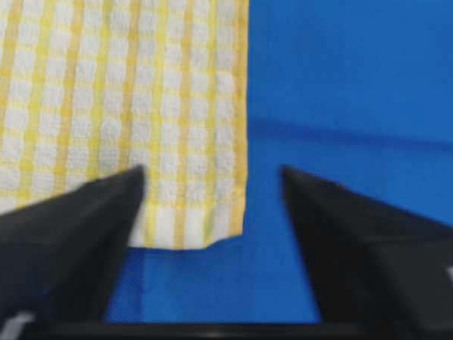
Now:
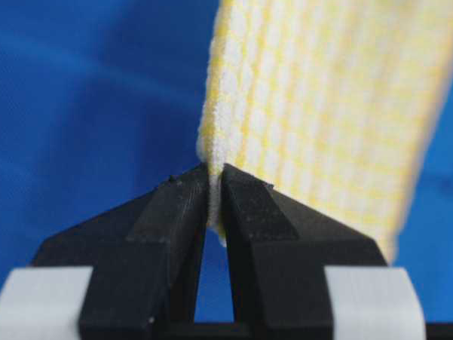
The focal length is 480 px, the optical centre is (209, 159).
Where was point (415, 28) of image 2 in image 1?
out of view
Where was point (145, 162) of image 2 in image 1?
out of view
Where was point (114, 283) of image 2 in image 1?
on the gripper
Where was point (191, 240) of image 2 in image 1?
on the gripper
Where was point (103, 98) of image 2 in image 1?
out of view
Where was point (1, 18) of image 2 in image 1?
out of view
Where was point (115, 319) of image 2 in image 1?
on the gripper
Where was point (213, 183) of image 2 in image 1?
moved
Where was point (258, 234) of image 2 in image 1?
on the gripper
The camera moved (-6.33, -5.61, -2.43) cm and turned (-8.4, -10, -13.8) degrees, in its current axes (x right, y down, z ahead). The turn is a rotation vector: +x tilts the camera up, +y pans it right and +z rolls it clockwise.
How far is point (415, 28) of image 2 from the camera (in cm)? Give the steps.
Same point in image 1: out of view, so can't triangulate
Depth by eye ≈ 22.8 cm
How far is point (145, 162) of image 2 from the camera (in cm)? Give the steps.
Same point in image 1: out of view, so can't triangulate
Depth by eye ≈ 23.0 cm
